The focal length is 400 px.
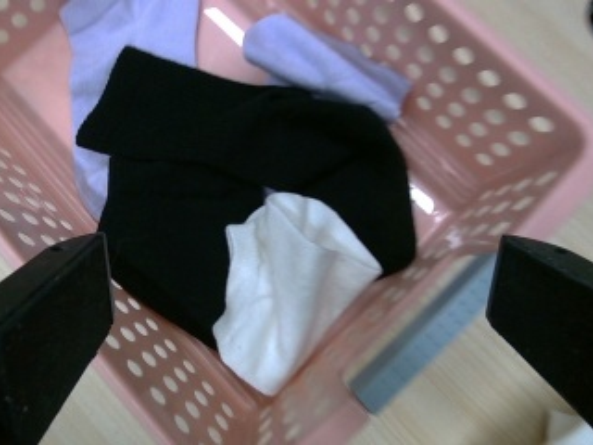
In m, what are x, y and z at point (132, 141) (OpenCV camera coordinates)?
(-0.094, -0.046, 0.222)

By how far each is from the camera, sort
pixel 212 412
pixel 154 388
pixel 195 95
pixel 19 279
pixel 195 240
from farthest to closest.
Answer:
pixel 195 95 > pixel 195 240 > pixel 212 412 > pixel 154 388 > pixel 19 279

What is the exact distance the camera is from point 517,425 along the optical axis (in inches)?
9.10

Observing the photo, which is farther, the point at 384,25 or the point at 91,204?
the point at 91,204

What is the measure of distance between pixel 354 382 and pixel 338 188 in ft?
0.367

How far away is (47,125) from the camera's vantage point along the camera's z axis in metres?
0.244

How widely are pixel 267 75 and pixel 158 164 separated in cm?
9.0

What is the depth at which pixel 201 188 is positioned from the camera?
214 millimetres

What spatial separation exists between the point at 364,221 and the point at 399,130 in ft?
0.200

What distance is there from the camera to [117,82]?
0.235 meters

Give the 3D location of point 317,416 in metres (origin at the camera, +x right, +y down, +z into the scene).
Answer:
(0.008, 0.075, 0.158)

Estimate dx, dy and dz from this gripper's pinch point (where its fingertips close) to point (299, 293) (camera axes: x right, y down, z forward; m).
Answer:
(0.001, 0.027, 0.078)

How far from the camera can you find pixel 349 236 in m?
0.220

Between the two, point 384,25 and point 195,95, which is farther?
point 195,95

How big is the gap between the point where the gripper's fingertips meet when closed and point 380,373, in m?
0.071

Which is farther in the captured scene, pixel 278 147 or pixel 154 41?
pixel 154 41

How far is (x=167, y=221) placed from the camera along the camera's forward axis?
0.209 metres

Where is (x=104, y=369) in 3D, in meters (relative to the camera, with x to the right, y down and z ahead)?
(-0.074, 0.057, 0.149)

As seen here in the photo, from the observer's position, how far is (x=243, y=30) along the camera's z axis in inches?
10.05

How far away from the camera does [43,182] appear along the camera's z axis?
0.233 meters

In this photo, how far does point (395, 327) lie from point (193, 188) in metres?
0.123

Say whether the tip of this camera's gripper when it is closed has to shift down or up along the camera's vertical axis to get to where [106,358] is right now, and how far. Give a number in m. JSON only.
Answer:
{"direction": "down", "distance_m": 0.047}

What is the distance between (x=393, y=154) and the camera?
0.226 meters

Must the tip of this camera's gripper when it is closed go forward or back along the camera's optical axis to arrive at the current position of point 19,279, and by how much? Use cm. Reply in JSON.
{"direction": "back", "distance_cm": 4.7}

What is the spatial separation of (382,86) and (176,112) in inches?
4.59

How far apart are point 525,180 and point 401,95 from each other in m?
0.075

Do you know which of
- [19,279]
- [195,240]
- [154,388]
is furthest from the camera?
[195,240]
